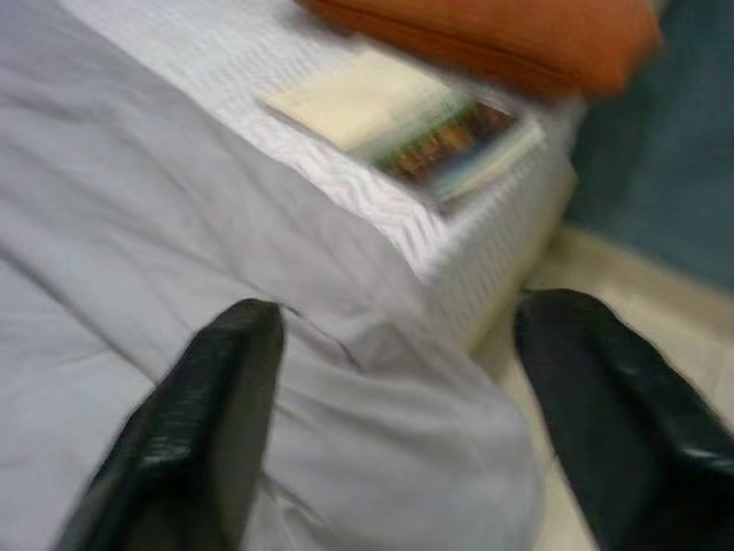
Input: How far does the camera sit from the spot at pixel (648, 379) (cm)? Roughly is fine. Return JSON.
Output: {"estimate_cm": 6}
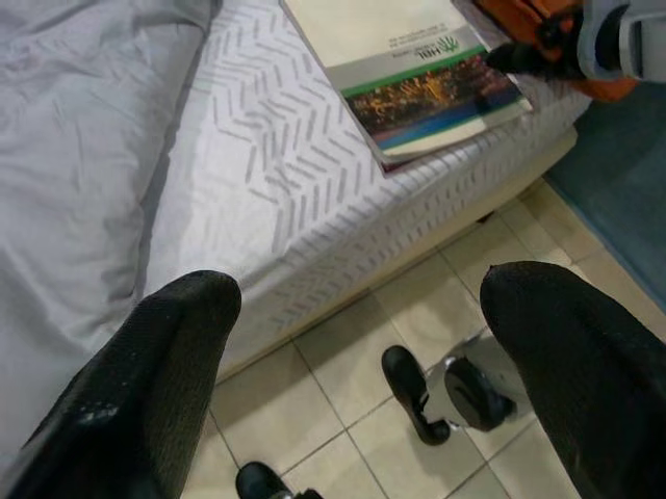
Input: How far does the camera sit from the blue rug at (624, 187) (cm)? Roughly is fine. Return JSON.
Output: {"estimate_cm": 82}
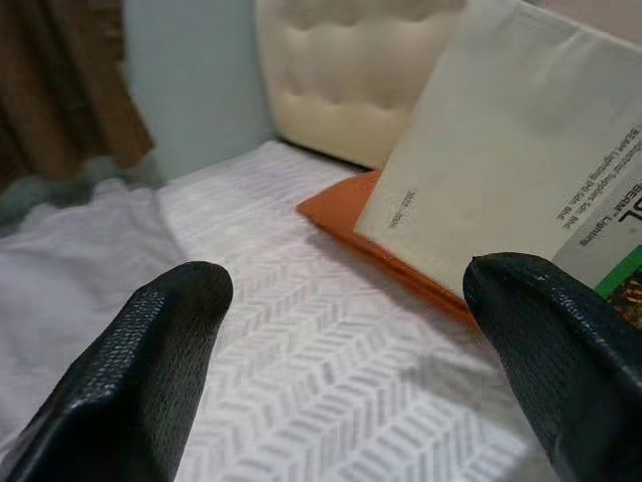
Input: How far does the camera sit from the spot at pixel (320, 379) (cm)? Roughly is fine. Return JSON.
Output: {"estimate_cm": 46}
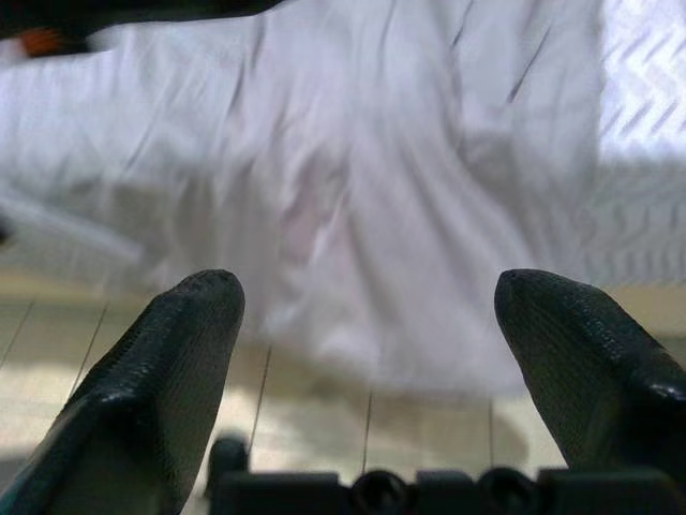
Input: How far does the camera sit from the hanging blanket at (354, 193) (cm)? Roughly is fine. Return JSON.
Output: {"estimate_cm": 39}
